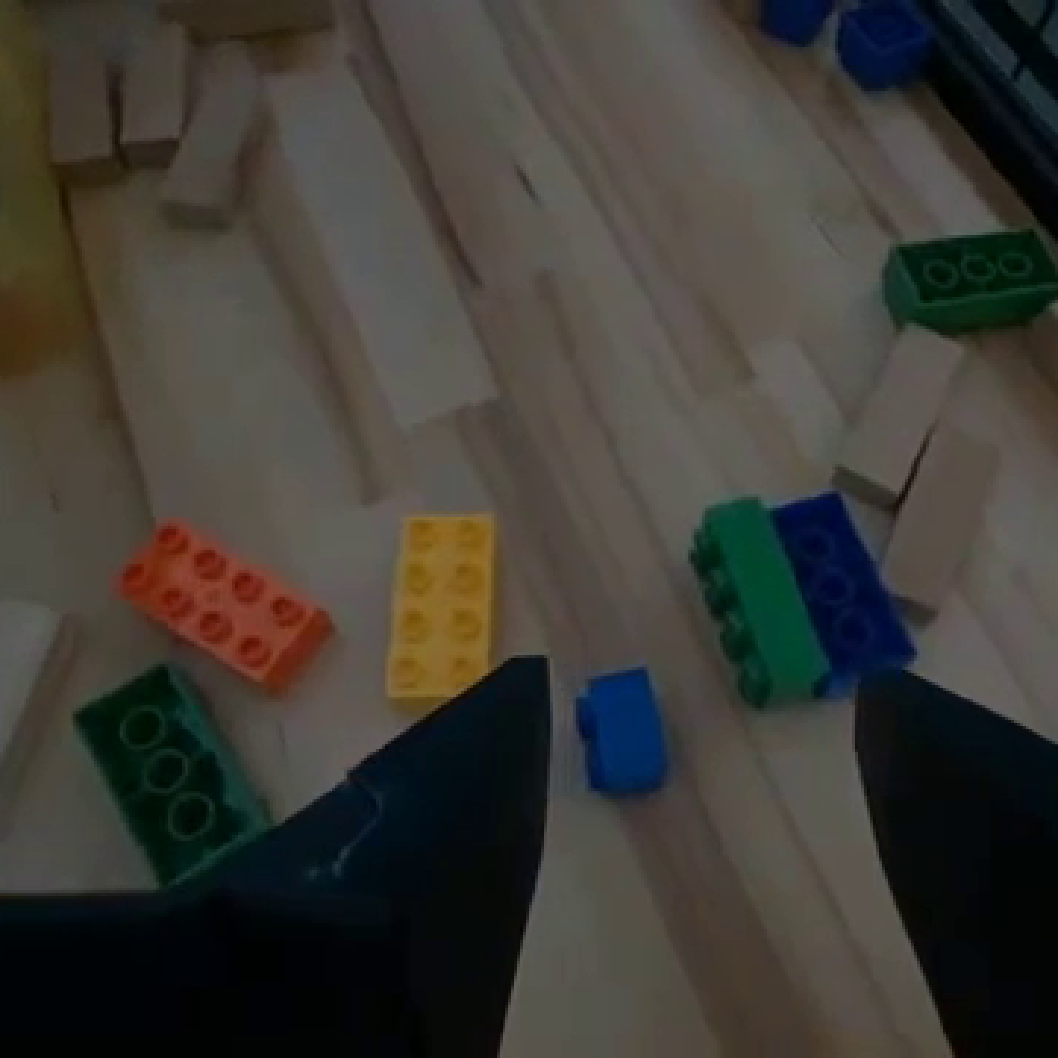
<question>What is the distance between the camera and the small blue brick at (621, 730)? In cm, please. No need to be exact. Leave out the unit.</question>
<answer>28</answer>
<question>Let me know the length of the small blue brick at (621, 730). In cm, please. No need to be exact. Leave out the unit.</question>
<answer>4</answer>
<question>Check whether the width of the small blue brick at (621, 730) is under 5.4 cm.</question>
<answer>Yes.</answer>
